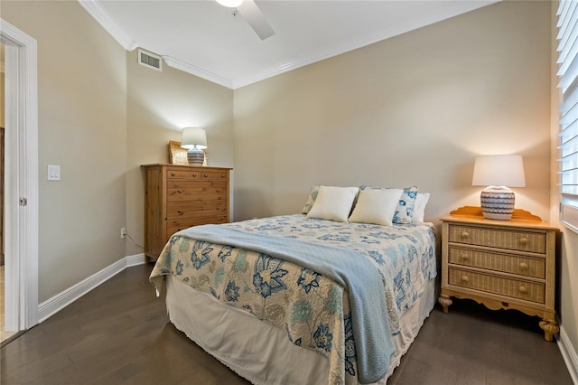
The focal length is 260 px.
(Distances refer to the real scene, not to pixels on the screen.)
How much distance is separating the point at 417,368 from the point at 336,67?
314 centimetres

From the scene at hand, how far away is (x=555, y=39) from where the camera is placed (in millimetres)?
1871

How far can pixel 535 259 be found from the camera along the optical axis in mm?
1800

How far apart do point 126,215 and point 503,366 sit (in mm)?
3748

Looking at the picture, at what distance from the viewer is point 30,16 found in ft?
6.08

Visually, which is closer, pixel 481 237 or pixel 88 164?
pixel 481 237

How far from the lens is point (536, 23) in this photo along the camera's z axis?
6.95ft

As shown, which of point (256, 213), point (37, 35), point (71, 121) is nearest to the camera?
point (37, 35)

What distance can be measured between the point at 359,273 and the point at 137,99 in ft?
11.4

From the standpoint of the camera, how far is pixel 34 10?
1886 mm

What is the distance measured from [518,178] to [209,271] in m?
2.35

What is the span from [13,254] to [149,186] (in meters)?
1.58

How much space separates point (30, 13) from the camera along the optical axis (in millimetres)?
1852

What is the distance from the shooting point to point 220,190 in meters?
3.65

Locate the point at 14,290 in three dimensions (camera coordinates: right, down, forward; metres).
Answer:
(-1.92, 0.68, 1.80)

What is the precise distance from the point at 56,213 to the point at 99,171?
71 centimetres

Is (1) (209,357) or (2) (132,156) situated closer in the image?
(1) (209,357)

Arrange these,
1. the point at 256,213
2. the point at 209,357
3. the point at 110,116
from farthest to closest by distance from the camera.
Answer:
the point at 256,213, the point at 110,116, the point at 209,357

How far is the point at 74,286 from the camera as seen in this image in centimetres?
229

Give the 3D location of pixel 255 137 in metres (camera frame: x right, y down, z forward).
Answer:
(-0.55, -0.88, 4.16)

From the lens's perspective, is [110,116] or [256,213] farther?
[256,213]

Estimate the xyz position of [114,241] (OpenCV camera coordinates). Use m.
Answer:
(-2.01, 0.56, 2.96)

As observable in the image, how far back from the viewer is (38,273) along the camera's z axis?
193 centimetres
